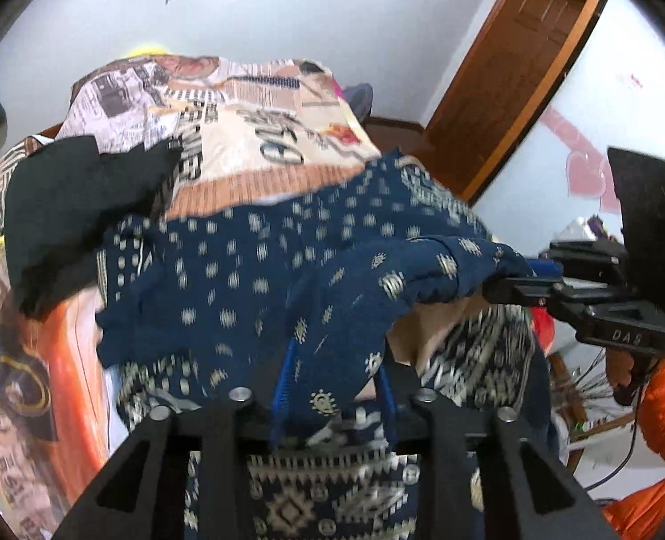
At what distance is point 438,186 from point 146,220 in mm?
361

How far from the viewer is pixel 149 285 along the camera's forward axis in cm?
22.4

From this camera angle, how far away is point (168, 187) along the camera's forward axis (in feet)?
0.999

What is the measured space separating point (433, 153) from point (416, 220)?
2.119 meters

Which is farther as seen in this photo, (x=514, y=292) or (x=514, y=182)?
(x=514, y=182)

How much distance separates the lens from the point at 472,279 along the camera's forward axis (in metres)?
0.130

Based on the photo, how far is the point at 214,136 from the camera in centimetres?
34.5

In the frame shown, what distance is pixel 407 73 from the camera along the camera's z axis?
63.74 inches

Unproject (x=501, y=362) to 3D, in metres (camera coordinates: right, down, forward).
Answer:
(0.160, 0.087, 0.212)

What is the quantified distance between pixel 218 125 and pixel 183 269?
0.264 metres

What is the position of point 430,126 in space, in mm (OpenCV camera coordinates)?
(863, -1275, 2071)

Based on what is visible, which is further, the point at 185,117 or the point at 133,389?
the point at 185,117

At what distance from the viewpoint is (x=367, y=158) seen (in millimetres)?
405

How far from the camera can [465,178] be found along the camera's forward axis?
1921 mm

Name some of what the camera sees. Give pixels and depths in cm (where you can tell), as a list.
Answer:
- black bundled cloth [81, 201]
- navy patterned cotton garment [263, 272]: 23.0 cm

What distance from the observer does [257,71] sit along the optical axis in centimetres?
56.2

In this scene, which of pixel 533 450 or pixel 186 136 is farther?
pixel 186 136

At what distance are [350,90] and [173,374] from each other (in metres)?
1.663
